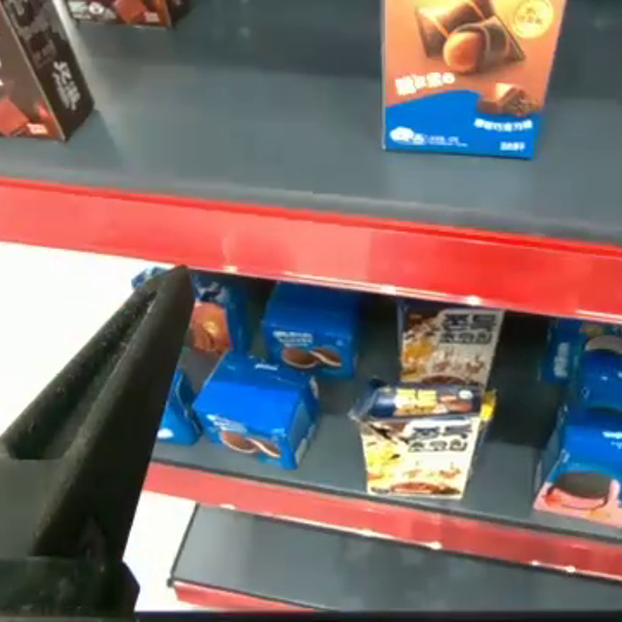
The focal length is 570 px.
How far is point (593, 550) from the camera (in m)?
0.603
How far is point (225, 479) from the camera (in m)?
0.653
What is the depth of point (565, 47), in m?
0.413
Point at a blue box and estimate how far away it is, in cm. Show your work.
Location: (472, 78)
Edges: (382, 79), (548, 79)
Size in pixels = 548 - 382 = 166 px
True size ≈ 8.5 cm
Distance from the camera = focal length · true size / size in pixels = 570 · 8.5 / 166 = 29.2 cm
